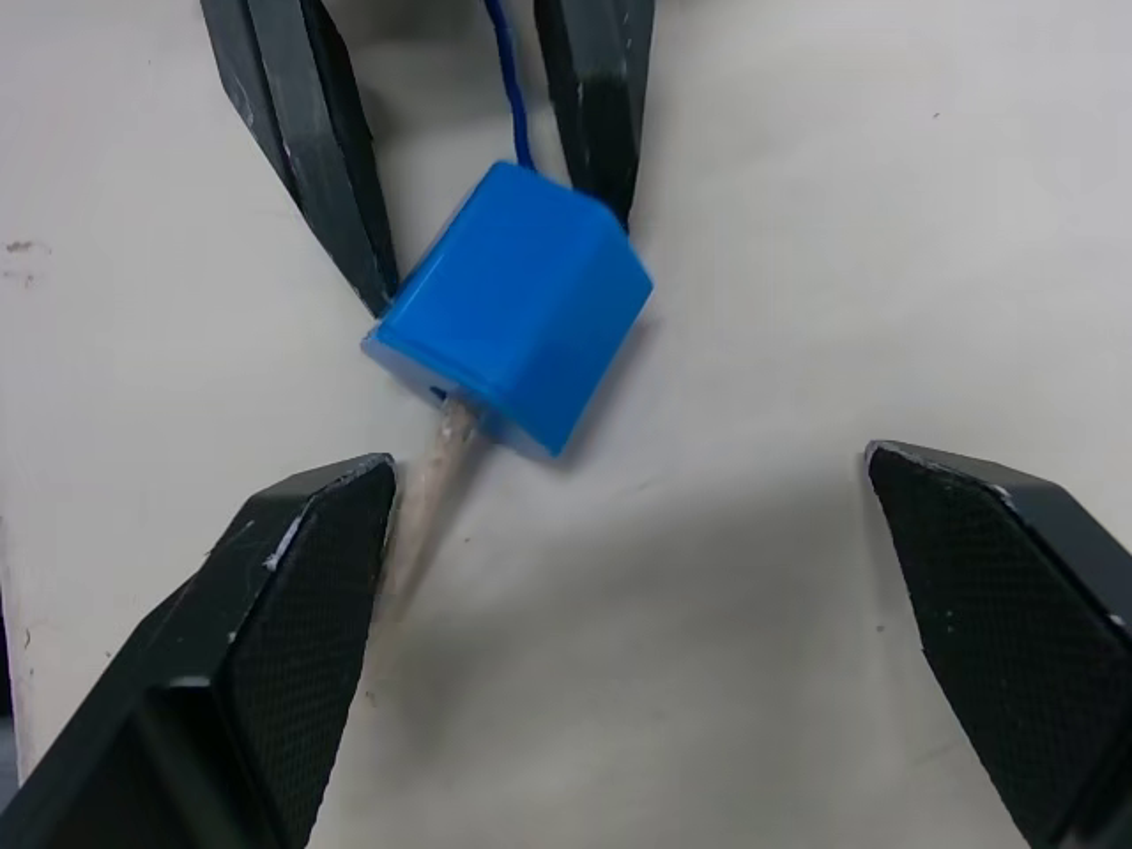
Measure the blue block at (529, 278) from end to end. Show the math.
Physical size ≈ 3.2 cm
Edge pixels: (463, 394), (578, 193)
Size in pixels = √((578 - 463)² + (394 - 193)²) = 232 px
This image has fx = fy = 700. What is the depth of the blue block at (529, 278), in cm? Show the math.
Depth = focal length × physical size / size in pixels = 700 × 3.2 / 232 = 9.7 cm
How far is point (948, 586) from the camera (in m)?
0.082
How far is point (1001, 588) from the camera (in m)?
0.071
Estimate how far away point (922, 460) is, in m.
0.088
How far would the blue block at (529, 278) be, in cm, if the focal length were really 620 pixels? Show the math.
Depth = focal length × physical size / size in pixels = 620 × 3.2 / 232 = 8.6 cm
